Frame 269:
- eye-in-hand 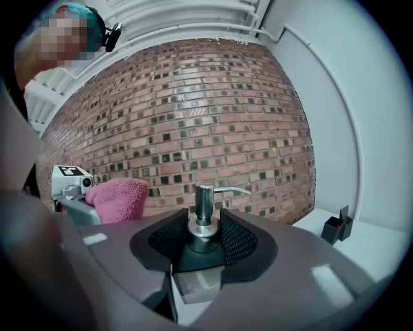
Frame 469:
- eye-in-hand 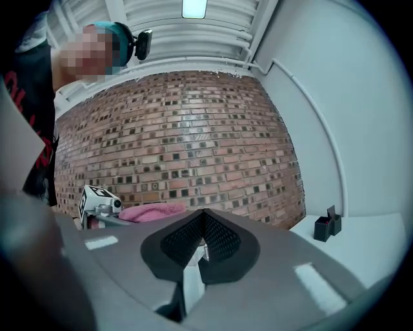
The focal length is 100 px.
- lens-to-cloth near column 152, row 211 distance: 13.2 cm
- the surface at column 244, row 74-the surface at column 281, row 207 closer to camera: the surface at column 281, row 207
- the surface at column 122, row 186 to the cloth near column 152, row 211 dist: 63.3 cm
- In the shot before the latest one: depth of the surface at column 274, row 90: 57.3 cm
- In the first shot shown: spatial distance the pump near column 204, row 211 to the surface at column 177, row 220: 2.6 cm
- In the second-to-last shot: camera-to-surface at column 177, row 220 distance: 7.5 cm
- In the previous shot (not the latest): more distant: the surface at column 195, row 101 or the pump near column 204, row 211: the surface at column 195, row 101
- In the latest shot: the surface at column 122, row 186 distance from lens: 53.3 cm
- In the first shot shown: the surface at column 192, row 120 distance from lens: 53.4 cm
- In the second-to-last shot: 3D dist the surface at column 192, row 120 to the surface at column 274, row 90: 69.3 cm
